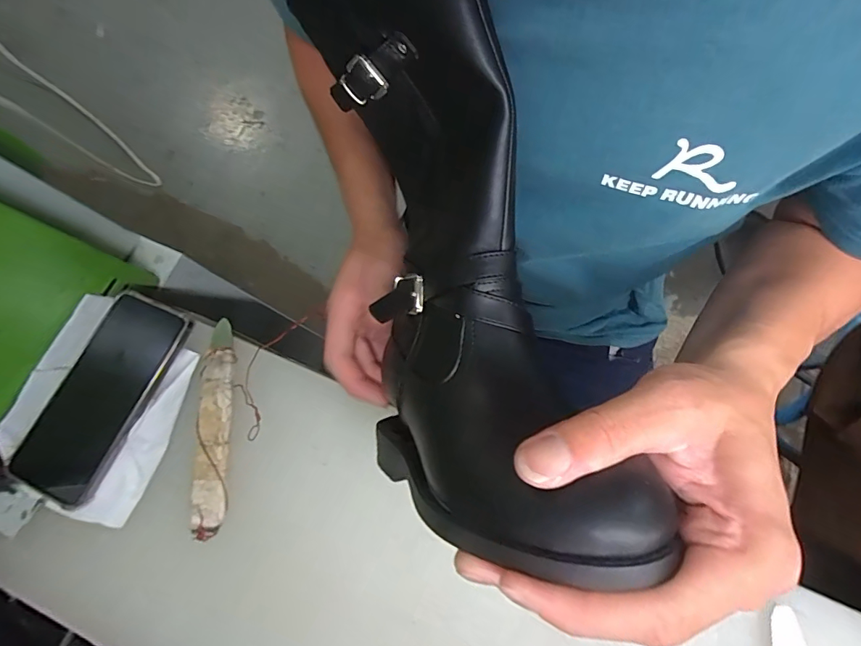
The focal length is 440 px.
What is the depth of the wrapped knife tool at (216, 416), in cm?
35.9
